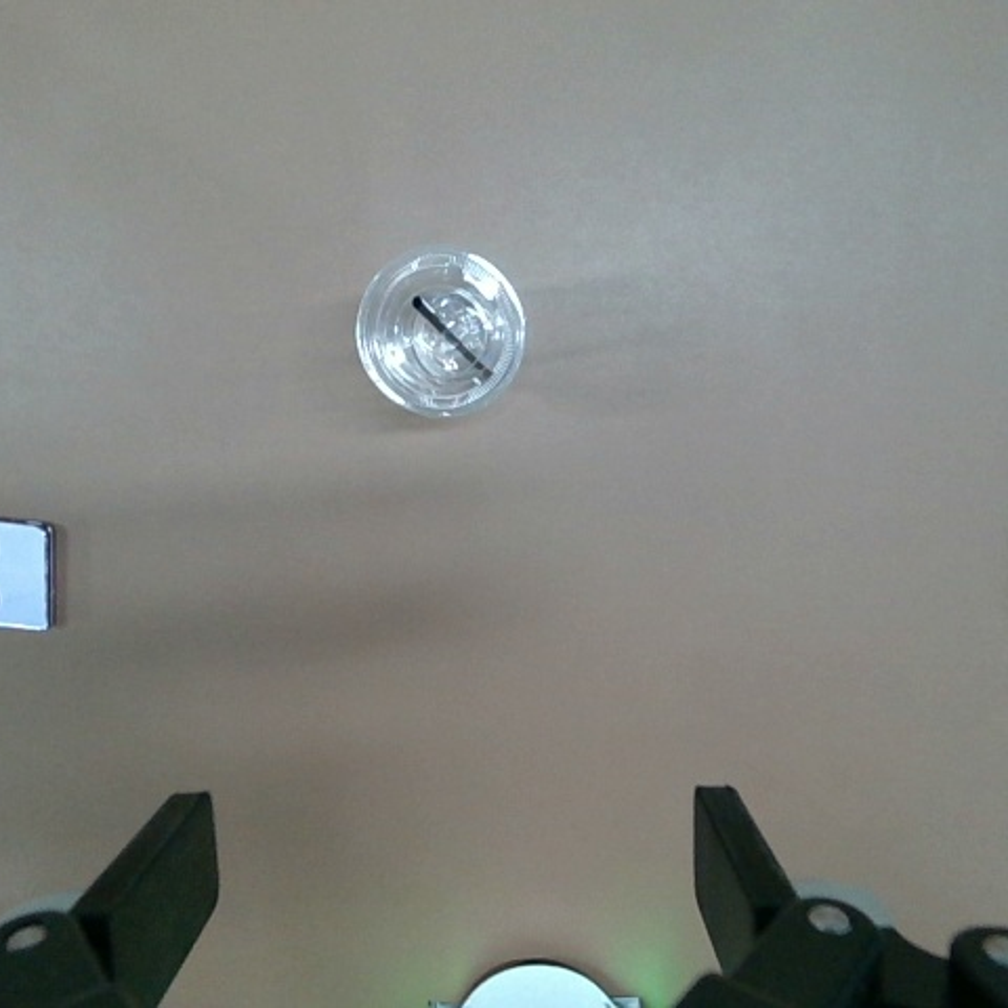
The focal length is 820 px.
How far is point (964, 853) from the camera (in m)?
0.682
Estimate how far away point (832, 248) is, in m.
0.593
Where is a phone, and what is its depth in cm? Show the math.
Location: (3, 555)
Endpoints: (4, 519), (4, 626)
Size in pixels = 626 - 519 = 107 px
Actual size ≈ 8.7 cm
Depth = focal length × actual size / size in pixels = 820 × 8.7 / 107 = 66.7 cm
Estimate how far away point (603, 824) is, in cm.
68.3
